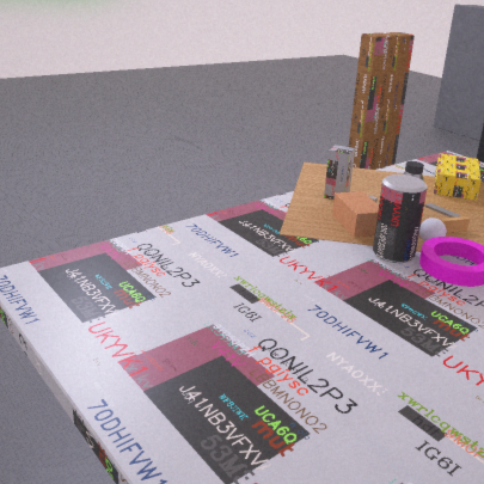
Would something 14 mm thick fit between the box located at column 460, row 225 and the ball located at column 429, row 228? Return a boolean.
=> true
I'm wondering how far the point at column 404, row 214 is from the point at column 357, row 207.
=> 128 mm
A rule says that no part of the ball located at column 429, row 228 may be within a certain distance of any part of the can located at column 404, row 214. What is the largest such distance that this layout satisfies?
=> 30 mm
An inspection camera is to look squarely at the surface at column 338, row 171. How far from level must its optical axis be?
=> 0 deg
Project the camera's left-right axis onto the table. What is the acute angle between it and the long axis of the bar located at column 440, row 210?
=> 53 deg
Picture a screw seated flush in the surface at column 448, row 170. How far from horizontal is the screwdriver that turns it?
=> 88 deg
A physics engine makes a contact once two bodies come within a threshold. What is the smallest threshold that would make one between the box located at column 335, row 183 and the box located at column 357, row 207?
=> 51 mm
